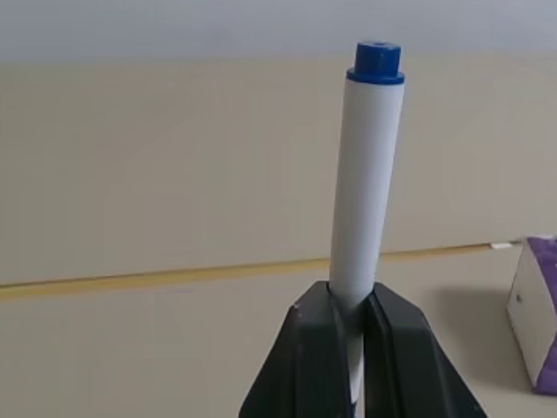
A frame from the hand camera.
quick check: the point at (549, 414) or the point at (445, 141) closer to cam?
[A] the point at (445, 141) [B] the point at (549, 414)
=> [B]
How far into the scene is the point at (440, 117), counting from the camera?
[A] 79.6 cm [B] 131.8 cm [C] 218.4 cm
=> [A]
Compare the depth of the point at (256, 320) and the point at (139, 214). Which is farther?
[A] the point at (256, 320) [B] the point at (139, 214)
=> [B]
